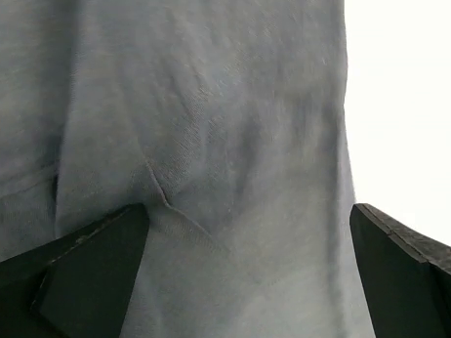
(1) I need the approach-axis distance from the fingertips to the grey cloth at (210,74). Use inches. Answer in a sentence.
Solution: The grey cloth at (210,74) lies ahead of the gripper tips, along the gripper axis, by 1.7 in.
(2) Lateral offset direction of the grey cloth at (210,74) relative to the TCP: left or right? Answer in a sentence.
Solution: Aligning the TCP with the grey cloth at (210,74) requires a shift to the left.
